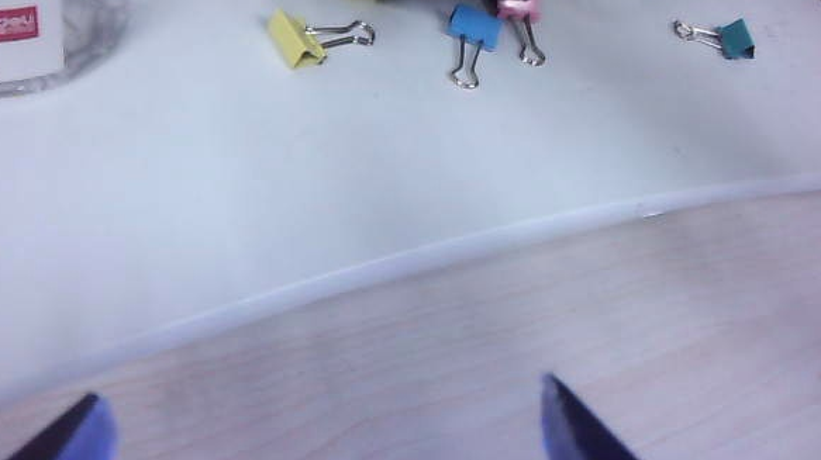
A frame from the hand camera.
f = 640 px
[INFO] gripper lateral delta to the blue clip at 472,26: 51 mm right
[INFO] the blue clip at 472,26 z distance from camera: 321 mm
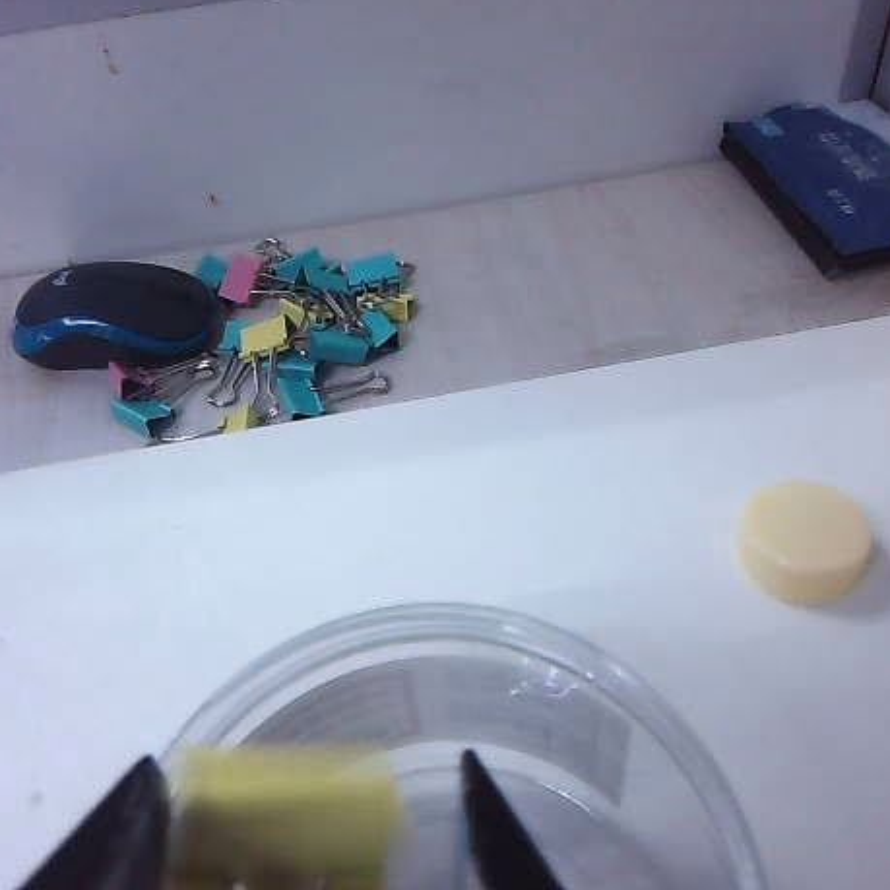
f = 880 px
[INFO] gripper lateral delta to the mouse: 128 mm left
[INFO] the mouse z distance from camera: 410 mm
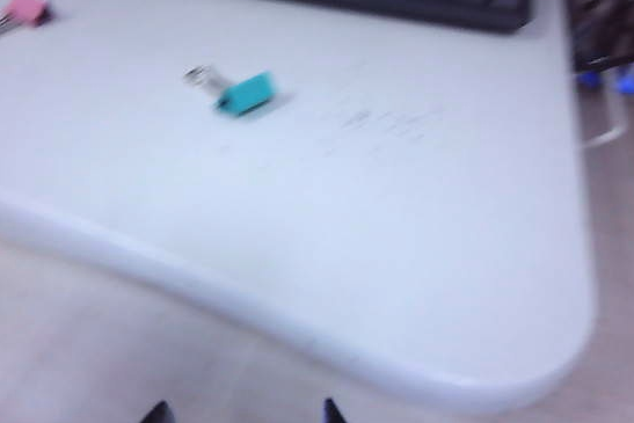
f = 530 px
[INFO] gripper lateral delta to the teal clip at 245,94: 20 mm left
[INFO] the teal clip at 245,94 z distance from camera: 241 mm
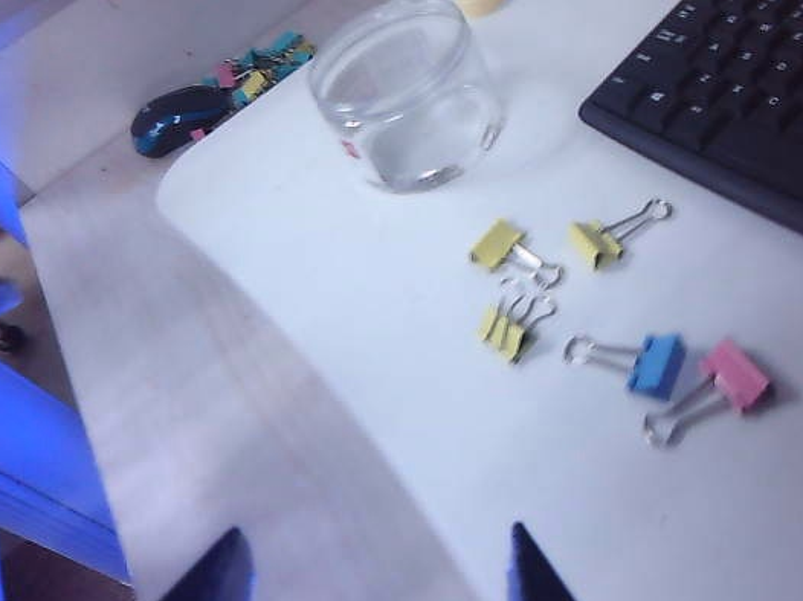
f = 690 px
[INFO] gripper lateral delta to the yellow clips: 33 mm right
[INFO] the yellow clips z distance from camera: 321 mm
